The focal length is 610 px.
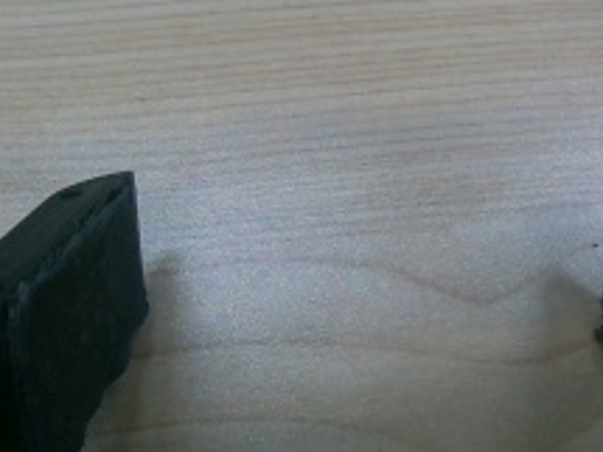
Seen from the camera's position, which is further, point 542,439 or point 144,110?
point 144,110

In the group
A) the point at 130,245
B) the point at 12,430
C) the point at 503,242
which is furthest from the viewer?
the point at 503,242

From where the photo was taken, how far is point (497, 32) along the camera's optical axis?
0.442ft

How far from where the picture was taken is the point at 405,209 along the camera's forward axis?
11.9 cm

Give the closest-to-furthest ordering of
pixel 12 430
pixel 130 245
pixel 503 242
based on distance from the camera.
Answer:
pixel 12 430, pixel 130 245, pixel 503 242

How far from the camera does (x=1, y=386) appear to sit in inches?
2.64

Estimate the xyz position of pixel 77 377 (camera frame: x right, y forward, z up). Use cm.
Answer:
(-2.8, 7.7, -1.9)

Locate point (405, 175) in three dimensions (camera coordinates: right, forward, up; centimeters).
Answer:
(2.1, 12.2, 1.0)

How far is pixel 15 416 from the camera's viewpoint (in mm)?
68

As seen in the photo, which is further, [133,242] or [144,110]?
[144,110]

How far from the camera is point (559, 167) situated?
12.2cm

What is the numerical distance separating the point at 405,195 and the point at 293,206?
22 mm

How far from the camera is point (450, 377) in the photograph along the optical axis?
0.107 metres

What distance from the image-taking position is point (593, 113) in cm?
12.6

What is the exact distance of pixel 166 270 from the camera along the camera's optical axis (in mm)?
115

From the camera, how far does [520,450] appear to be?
0.102 metres

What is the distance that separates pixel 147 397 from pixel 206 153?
0.158 ft

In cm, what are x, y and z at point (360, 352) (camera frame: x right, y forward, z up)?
(1.0, 10.9, -2.2)

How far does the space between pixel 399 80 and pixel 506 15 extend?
3.1 centimetres

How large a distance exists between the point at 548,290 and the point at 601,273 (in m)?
0.011

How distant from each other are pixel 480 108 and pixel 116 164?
7.7cm

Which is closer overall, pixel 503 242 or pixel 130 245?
pixel 130 245

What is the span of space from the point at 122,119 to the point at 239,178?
29mm
